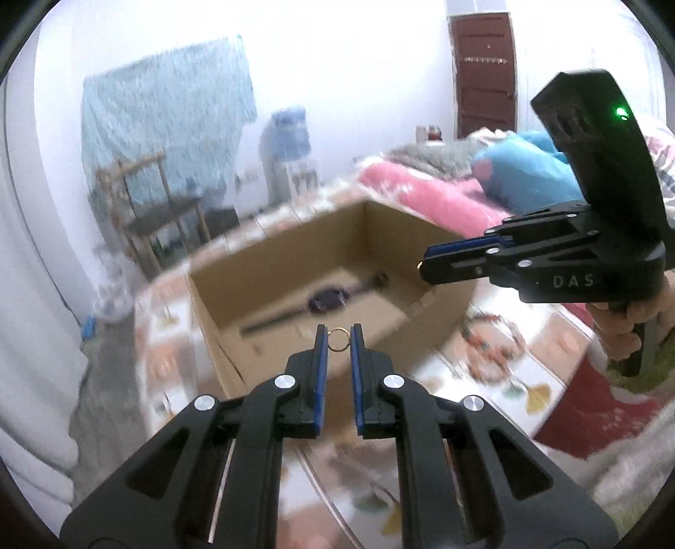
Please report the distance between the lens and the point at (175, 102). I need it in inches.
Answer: 46.7 inches
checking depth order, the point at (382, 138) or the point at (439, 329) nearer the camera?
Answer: the point at (439, 329)
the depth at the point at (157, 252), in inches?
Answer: 57.6 inches
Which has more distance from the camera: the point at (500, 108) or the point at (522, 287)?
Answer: the point at (500, 108)
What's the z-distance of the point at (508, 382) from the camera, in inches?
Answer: 9.2 inches
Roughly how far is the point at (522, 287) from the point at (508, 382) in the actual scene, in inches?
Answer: 8.3 inches
